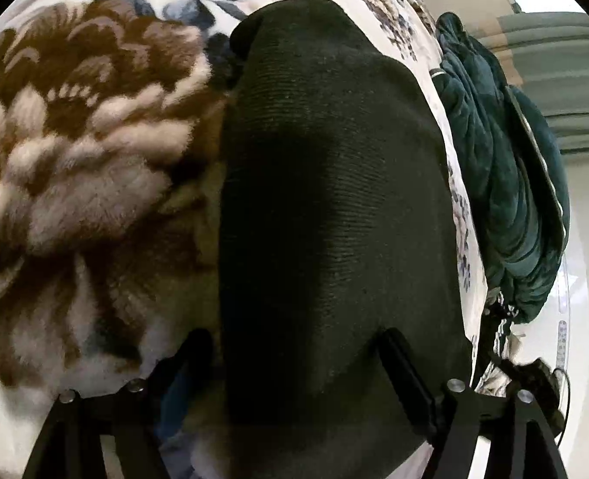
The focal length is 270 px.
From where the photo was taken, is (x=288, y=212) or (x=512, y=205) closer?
(x=288, y=212)

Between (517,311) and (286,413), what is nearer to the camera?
(286,413)

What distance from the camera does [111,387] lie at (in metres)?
0.065

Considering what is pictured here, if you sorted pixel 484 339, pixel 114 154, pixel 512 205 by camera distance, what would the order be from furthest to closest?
pixel 484 339 > pixel 512 205 > pixel 114 154

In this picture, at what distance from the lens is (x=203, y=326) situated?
0.311 ft

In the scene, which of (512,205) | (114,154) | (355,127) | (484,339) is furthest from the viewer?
(484,339)

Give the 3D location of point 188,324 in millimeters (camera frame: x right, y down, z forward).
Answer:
(-40, 31, 90)

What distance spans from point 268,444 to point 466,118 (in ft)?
1.935

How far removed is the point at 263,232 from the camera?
8.1cm

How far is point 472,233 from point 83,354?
572 mm

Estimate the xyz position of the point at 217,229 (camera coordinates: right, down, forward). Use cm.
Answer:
(-3.0, -0.4, 10.2)

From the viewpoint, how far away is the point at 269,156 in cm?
8.1

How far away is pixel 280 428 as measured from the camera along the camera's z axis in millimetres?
80

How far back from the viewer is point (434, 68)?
41.0 centimetres

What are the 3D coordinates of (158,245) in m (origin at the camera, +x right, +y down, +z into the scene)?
(-0.048, 0.001, 0.085)

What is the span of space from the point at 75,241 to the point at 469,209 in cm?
56.7

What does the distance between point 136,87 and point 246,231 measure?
0.244 ft

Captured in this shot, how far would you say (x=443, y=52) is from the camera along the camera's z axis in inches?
20.01

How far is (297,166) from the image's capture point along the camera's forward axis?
8.3 cm

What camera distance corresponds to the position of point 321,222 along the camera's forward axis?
0.286ft

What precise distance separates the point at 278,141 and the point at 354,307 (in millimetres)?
67

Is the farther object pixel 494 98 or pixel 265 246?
pixel 494 98

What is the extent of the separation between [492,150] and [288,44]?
53.1 centimetres
